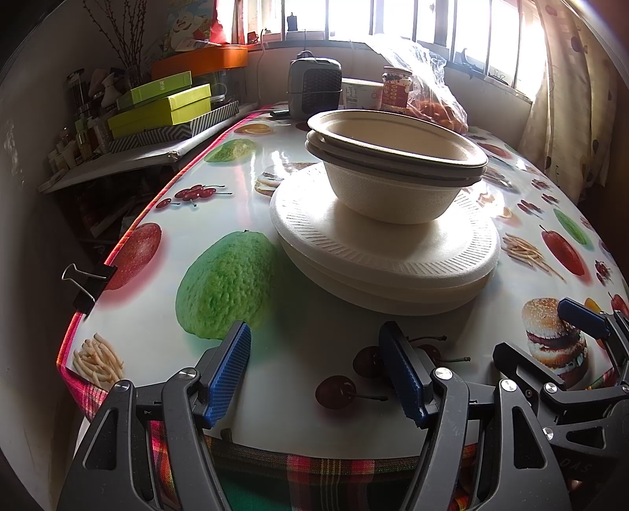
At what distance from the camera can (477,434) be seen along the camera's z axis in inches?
3.09

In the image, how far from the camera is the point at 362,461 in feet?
0.263

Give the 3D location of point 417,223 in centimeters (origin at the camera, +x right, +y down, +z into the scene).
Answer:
(7.0, -2.7, 14.9)

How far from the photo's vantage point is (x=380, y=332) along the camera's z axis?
11.6 cm

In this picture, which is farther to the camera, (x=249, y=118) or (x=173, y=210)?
(x=249, y=118)

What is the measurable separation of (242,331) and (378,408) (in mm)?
75

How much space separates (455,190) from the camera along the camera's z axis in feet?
0.383

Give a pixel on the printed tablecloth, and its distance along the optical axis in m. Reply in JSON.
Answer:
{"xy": [157, 334], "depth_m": 0.120}

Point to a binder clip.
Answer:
(89, 281)

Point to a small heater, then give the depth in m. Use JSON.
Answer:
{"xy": [314, 84], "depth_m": 0.368}

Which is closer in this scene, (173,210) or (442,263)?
(442,263)

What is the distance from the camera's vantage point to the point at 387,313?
12.1 cm

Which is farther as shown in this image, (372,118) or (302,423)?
(372,118)

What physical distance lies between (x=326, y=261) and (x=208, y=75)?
693mm

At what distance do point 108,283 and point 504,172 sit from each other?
23.05 inches

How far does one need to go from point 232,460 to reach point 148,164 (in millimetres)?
489

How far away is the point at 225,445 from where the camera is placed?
84 mm

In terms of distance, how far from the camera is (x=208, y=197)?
0.221m

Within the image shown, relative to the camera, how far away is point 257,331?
0.126 m

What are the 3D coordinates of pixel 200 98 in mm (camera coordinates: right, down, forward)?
(-263, -387, 423)
